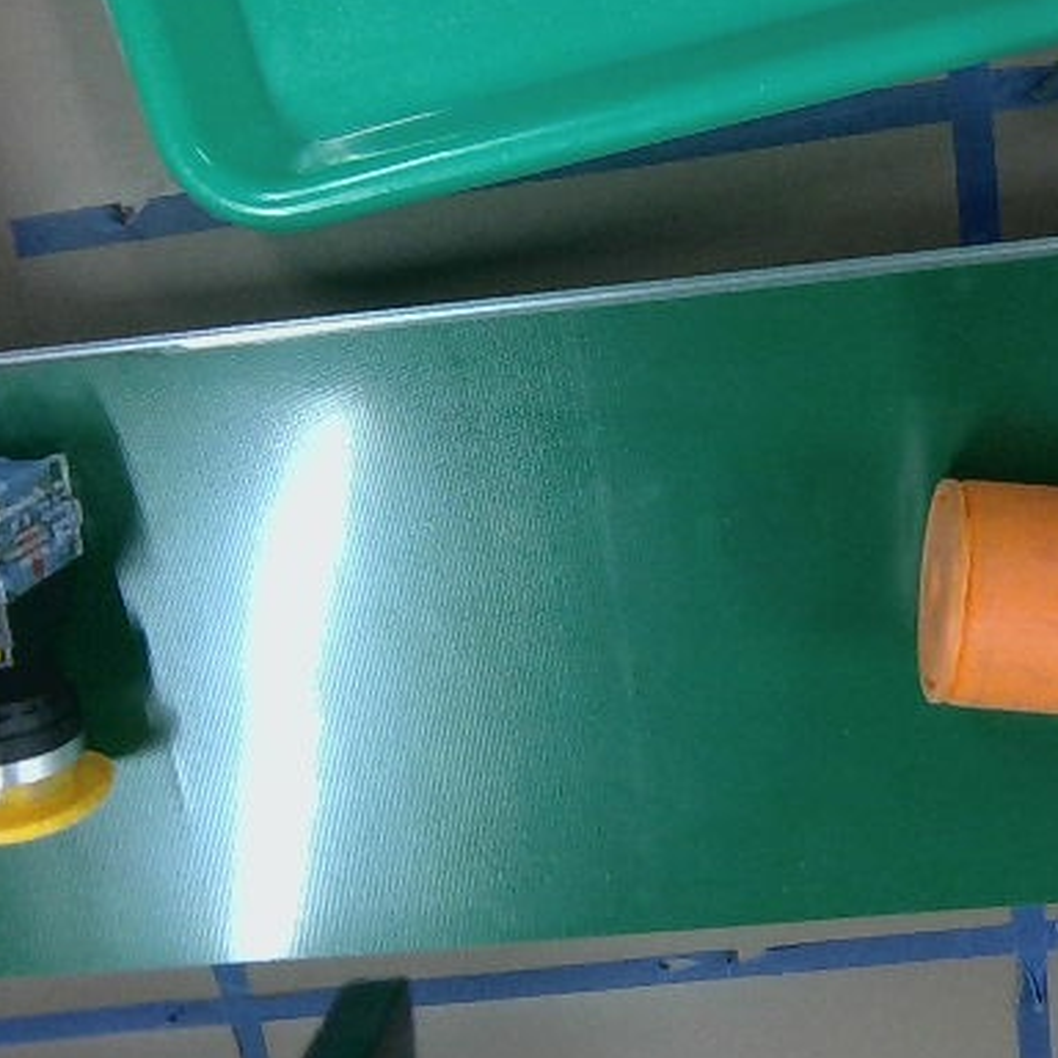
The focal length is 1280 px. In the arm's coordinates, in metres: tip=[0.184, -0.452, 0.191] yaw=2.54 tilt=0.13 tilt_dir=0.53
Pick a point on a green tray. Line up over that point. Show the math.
Green tray: at (354, 45)
Spot straight below the gripper: (785, 669)
Offset right in the picture ≈ -0.105 m
Offset up in the picture ≈ 0.142 m
Picture right, in the arm's axes = (cos(yaw), sin(yaw)) = (cos(2.54), sin(2.54)) = (-0.824, 0.566)
Picture up, in the arm's axes = (-sin(yaw), cos(yaw)) = (-0.566, -0.824)
Move = offset right × picture right + offset up × picture up = -0.105 × (-0.824, 0.566) + 0.142 × (-0.566, -0.824) = (0.006, -0.176) m
Goal = tip + move = (0.184, -0.452) + (0.006, -0.176) = (0.190, -0.628) m
Length of the move = √(0.006² + (-0.176)²) = 0.176 m
Lined up to begin with (within 0.02 m)? 0.176 ≥ 0.02, so no
